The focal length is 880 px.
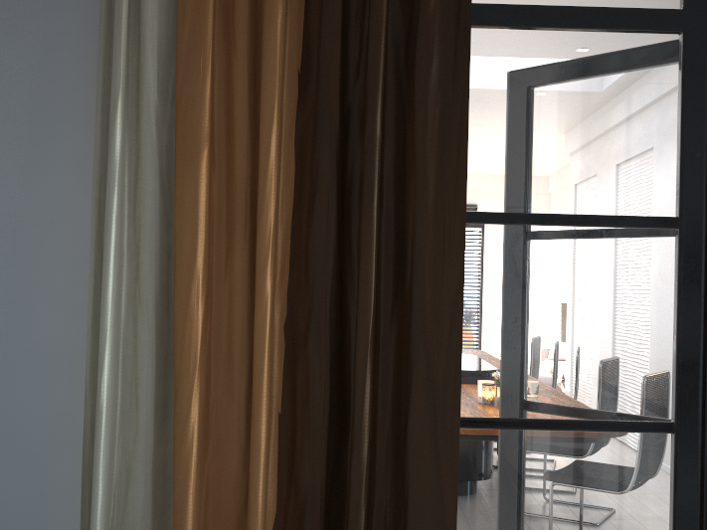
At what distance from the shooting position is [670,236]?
2.20 meters

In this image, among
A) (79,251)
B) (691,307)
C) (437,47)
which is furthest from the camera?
(691,307)

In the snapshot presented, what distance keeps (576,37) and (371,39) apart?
0.64 metres

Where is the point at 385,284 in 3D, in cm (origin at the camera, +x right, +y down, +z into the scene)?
(7, 4, 188)

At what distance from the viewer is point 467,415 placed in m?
2.20

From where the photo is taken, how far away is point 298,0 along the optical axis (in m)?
1.95

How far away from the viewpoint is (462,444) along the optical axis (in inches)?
86.4

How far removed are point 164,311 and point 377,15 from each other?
0.78 metres

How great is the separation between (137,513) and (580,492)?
1071 mm

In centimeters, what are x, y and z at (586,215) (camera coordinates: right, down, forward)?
(58, -12, 220)

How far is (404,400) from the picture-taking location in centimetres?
184

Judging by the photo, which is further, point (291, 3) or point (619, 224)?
point (619, 224)

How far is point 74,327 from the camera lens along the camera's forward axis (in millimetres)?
1989

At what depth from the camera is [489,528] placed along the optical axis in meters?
2.19

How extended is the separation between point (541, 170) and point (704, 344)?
0.59 metres

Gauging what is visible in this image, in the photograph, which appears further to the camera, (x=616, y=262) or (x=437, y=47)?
(x=616, y=262)

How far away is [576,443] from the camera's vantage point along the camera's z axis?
7.19ft

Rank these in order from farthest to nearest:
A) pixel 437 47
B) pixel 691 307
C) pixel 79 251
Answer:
pixel 691 307
pixel 79 251
pixel 437 47

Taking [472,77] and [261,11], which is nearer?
[261,11]

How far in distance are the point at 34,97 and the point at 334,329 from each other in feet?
2.82

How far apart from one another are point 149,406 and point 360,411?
0.46 meters

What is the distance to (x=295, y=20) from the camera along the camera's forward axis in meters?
1.95

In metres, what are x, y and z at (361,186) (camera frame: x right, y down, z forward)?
(0.02, -0.16, 1.85)
